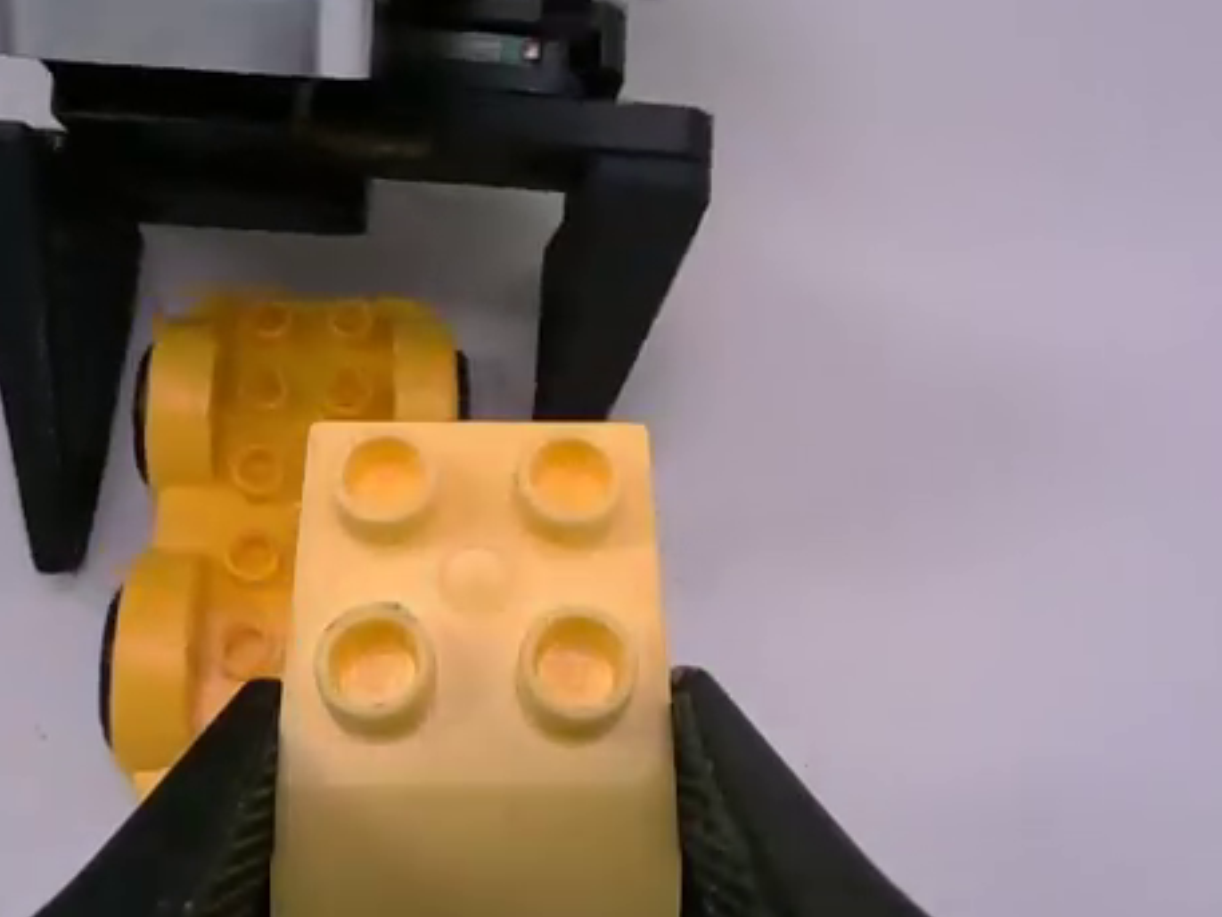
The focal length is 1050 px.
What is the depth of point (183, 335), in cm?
19.4
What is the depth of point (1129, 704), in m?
0.20
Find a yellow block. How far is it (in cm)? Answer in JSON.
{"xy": [477, 792], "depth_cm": 8.4}
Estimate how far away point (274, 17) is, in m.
0.12
